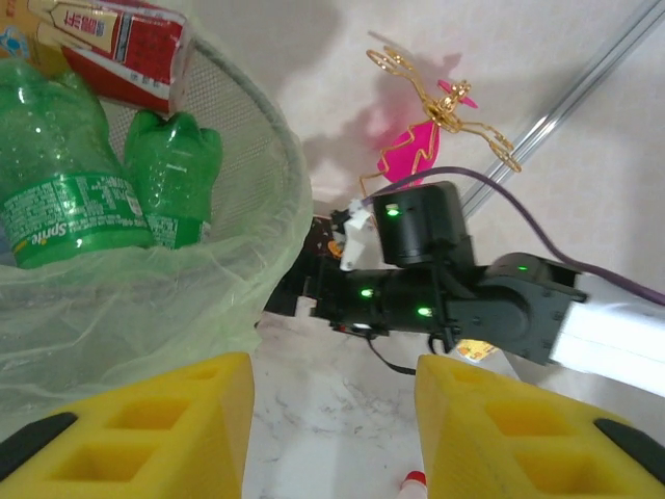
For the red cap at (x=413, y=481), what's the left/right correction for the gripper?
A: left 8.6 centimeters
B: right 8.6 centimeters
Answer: B
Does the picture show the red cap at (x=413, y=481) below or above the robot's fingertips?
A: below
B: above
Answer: A
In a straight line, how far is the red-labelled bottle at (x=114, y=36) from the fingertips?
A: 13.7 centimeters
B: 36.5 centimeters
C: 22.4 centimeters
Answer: C
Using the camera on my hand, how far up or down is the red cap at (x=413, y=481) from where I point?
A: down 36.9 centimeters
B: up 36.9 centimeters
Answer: A
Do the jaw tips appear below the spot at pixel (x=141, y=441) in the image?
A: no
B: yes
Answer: A
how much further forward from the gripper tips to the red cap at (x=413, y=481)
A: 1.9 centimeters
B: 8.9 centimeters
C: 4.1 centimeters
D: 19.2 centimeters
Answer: D
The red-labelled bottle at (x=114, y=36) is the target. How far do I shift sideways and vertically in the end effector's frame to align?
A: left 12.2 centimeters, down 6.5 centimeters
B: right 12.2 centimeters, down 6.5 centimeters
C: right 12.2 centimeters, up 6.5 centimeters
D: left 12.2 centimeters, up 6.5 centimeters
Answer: D
